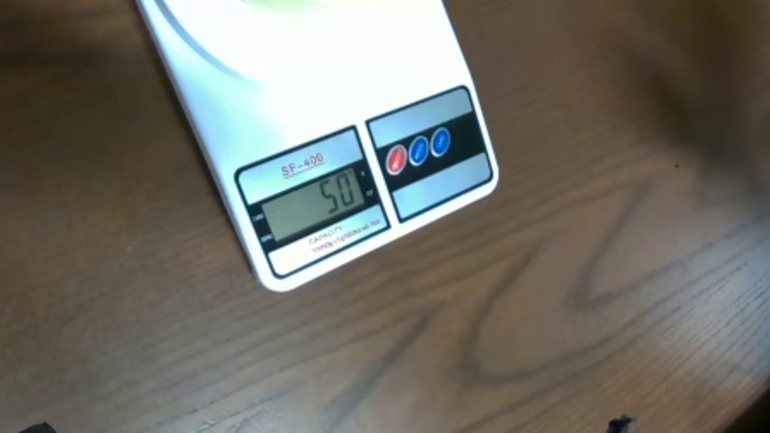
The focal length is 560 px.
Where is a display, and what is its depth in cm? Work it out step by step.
Location: (325, 198)
Edges: (270, 223), (359, 184)
Apparent size = √((359 - 270)² + (223 - 184)²) = 97 px
Physical size ≈ 4.9 cm
Distance from the camera = focal length · physical size / apparent size = 560 · 4.9 / 97 = 28.3 cm
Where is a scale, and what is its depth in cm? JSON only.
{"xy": [329, 95], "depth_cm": 27.2}
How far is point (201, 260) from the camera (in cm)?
26.8
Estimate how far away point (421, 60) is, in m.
0.293
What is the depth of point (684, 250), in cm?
39.5
